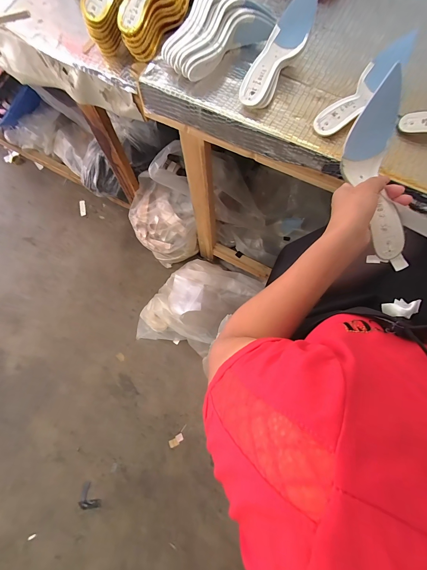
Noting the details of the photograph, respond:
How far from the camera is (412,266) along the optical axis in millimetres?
551

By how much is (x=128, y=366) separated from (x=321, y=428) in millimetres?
1087

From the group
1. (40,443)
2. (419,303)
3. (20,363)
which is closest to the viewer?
(419,303)

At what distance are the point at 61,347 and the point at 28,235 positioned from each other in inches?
23.33

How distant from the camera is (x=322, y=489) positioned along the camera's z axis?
0.365 feet

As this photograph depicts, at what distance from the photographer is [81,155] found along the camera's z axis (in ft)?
3.949

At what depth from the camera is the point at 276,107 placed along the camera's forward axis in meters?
0.522

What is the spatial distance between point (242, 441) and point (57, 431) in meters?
1.159

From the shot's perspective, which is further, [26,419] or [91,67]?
[26,419]

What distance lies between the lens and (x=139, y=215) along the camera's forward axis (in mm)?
1090

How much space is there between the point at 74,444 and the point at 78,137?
1309 mm

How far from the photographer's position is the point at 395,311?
0.485 meters

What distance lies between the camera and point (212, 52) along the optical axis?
0.517 metres

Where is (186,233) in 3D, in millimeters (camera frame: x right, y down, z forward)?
(-108, -205, 1068)

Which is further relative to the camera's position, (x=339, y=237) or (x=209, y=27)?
(x=209, y=27)

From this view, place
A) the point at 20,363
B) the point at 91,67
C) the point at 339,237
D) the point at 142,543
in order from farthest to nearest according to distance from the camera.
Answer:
1. the point at 20,363
2. the point at 142,543
3. the point at 91,67
4. the point at 339,237

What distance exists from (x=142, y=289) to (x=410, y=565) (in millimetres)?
1148

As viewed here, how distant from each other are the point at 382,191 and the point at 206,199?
1.758 feet

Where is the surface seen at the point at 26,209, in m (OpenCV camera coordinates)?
(-0.937, -0.379, 1.330)

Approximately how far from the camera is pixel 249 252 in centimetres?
110.4

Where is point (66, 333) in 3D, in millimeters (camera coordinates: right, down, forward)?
(-627, 205, 1132)

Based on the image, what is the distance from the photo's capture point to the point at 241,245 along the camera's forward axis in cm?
110.4

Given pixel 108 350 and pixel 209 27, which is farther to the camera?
pixel 108 350
